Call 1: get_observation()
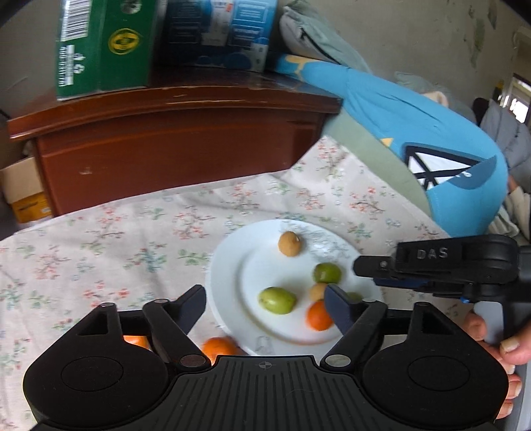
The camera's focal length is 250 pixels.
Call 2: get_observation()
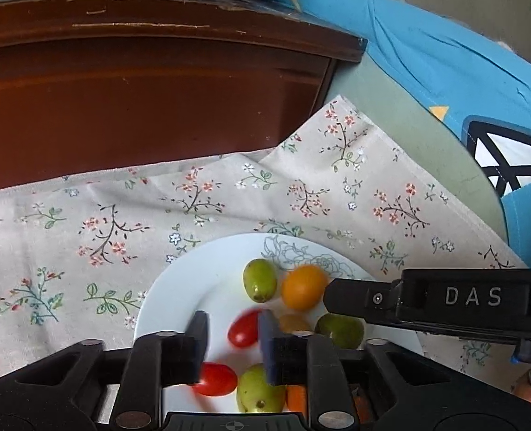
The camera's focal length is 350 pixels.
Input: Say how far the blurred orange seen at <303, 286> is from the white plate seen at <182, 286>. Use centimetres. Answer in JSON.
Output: {"value_cm": 8.0}
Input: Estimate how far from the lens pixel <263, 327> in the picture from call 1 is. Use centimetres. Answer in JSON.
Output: {"value_cm": 22.7}
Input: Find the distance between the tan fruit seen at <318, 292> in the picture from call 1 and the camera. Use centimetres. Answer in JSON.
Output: {"value_cm": 24.8}
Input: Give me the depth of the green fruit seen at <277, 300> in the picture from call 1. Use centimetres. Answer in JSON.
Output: {"value_cm": 22.9}
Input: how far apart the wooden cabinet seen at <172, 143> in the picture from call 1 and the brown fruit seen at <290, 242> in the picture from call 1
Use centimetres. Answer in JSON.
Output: {"value_cm": 20.0}
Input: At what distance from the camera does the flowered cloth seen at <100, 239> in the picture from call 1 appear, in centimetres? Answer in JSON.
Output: {"value_cm": 26.5}
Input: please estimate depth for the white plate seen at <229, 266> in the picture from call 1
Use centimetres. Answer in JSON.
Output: {"value_cm": 27.0}
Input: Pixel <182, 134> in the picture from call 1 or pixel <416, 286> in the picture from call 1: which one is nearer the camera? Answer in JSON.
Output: {"value": "pixel <416, 286> in the picture from call 1"}
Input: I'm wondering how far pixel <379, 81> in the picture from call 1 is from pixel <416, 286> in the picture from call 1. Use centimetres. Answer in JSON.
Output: {"value_cm": 31.1}
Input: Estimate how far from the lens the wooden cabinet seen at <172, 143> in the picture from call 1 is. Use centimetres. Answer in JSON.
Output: {"value_cm": 29.8}
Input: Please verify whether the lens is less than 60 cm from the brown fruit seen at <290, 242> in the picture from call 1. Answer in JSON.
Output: {"value": true}
